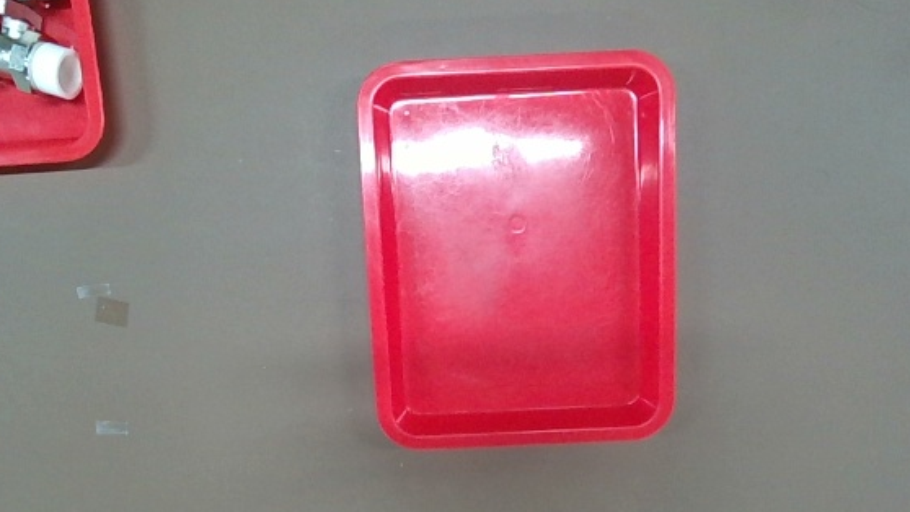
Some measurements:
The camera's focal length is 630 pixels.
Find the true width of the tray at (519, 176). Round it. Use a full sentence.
The true width of the tray at (519, 176) is 26 cm.
